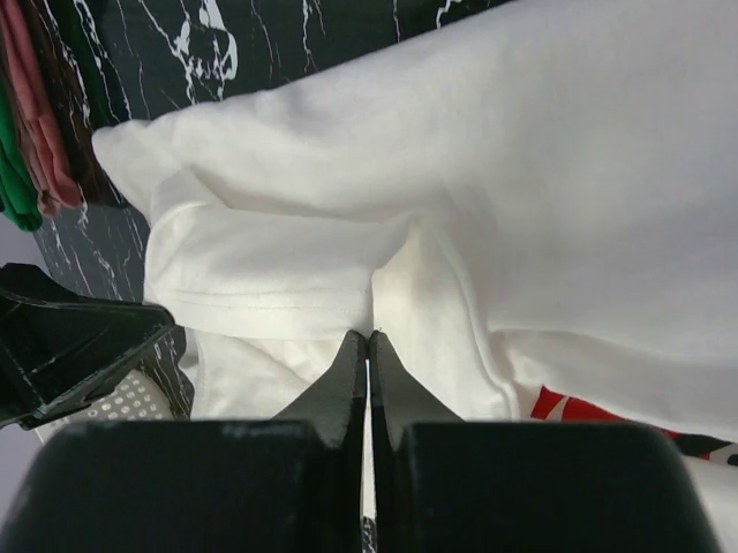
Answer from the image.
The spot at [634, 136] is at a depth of 11.3 cm.
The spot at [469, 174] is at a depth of 14.5 cm.
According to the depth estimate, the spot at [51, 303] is 26.0 cm from the camera.
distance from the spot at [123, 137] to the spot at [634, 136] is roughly 28.0 cm
